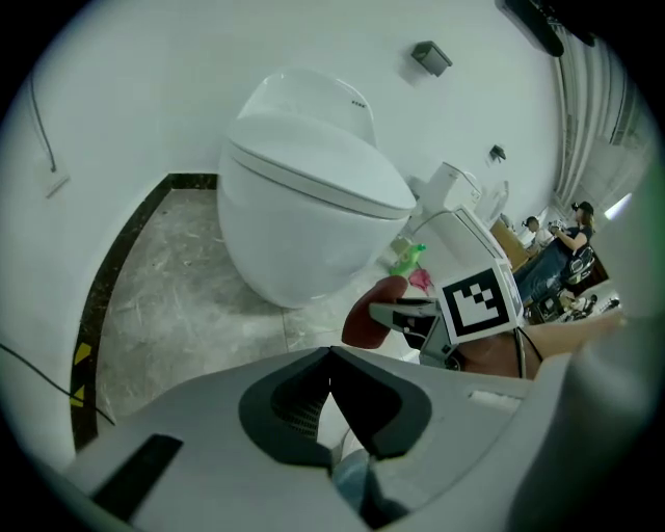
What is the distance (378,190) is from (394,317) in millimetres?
161

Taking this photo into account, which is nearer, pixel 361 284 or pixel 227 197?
pixel 227 197

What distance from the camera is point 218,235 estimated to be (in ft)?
1.788

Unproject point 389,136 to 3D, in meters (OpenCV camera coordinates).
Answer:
(0.334, -0.745, 0.717)

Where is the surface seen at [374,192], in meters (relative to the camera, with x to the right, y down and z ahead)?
(0.047, -0.080, 0.158)

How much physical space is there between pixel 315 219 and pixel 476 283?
0.545 ft

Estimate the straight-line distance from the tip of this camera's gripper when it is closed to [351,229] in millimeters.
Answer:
115

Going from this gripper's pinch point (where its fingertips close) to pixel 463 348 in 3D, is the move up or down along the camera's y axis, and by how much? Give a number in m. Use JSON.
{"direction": "down", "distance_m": 0.032}

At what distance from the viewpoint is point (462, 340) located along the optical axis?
11.1cm

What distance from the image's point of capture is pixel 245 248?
0.222m

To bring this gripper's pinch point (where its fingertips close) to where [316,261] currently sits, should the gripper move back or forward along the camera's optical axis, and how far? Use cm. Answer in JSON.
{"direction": "forward", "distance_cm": 9.9}

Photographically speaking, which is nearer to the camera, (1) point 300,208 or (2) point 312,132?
(1) point 300,208

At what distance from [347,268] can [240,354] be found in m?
0.366

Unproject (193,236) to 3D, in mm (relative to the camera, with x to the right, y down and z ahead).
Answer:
(-537, -118, 494)

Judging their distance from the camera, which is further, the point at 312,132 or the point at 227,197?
the point at 312,132

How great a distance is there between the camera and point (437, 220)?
82.0cm

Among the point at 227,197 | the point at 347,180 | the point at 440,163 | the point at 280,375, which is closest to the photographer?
the point at 280,375

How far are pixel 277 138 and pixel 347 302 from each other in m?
0.536

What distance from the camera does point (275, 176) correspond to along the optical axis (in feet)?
0.426

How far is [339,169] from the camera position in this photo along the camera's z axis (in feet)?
0.507

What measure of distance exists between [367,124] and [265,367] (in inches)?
25.30

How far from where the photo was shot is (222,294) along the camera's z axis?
1.386 feet

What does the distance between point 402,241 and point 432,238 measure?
0.655 ft

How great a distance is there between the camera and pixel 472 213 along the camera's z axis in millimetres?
657

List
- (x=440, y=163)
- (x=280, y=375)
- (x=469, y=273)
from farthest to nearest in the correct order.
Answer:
(x=440, y=163) > (x=469, y=273) > (x=280, y=375)

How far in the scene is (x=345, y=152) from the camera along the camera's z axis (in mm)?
211

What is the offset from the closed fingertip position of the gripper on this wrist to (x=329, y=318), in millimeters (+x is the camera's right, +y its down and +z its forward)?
(-11, 124, 405)
